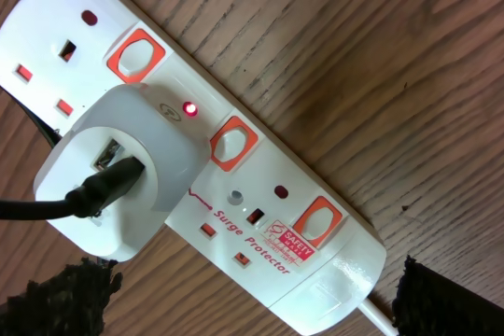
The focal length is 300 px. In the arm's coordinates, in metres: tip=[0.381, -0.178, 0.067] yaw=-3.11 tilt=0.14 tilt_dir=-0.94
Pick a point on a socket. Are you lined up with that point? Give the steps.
Socket: pixel (268, 232)
Spot straight below the gripper: (264, 211)
Error right in the picture ≈ 0.003 m
Error up in the picture ≈ -0.010 m
Picture right, in the arm's axes = (cos(yaw), sin(yaw)) = (cos(-3.11), sin(-3.11)) = (-1.000, -0.032)
Picture up, in the arm's axes = (-sin(yaw), cos(yaw)) = (0.032, -1.000)
Move = error right · picture right + error up · picture up = 0.003 · (-1.000, -0.032) + (-0.010) · (0.032, -1.000) = (-0.003, 0.010) m
Target = tip + move = (0.381, -0.178) + (-0.003, 0.010) = (0.378, -0.168) m
Distance to move = √((-0.003)² + 0.010²) = 0.010 m
Lined up (within 0.02 m)? 0.010 < 0.02, so yes
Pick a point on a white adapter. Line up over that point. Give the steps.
White adapter: pixel (135, 220)
Spot straight below the gripper: (264, 211)
Error right in the picture ≈ -0.045 m
Error up in the picture ≈ 0.009 m, after correcting for the viewing angle (in raw pixels, the point is below the landing spot)
Picture right, in the arm's axes = (cos(yaw), sin(yaw)) = (cos(-3.11), sin(-3.11)) = (-1.000, -0.032)
Picture up, in the arm's axes = (-sin(yaw), cos(yaw)) = (0.032, -1.000)
Move = error right · picture right + error up · picture up = -0.045 · (-1.000, -0.032) + 0.009 · (0.032, -1.000) = (0.045, -0.008) m
Target = tip + move = (0.381, -0.178) + (0.045, -0.008) = (0.426, -0.186) m
Distance to move = √(0.045² + (-0.008)²) = 0.046 m
Lined up already (within 0.02 m)? 0.046 ≥ 0.02, so no
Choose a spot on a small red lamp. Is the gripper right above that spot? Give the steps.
Small red lamp: pixel (189, 110)
Spot straight below the gripper: (264, 211)
Error right in the picture ≈ -0.032 m
Error up in the picture ≈ 0.045 m
Picture right, in the arm's axes = (cos(yaw), sin(yaw)) = (cos(-3.11), sin(-3.11)) = (-1.000, -0.032)
Picture up, in the arm's axes = (-sin(yaw), cos(yaw)) = (0.032, -1.000)
Move = error right · picture right + error up · picture up = -0.032 · (-1.000, -0.032) + 0.045 · (0.032, -1.000) = (0.033, -0.044) m
Target = tip + move = (0.381, -0.178) + (0.033, -0.044) = (0.414, -0.222) m
Distance to move = √(0.033² + (-0.044)²) = 0.055 m
Lined up (within 0.02 m)? 0.055 ≥ 0.02, so no
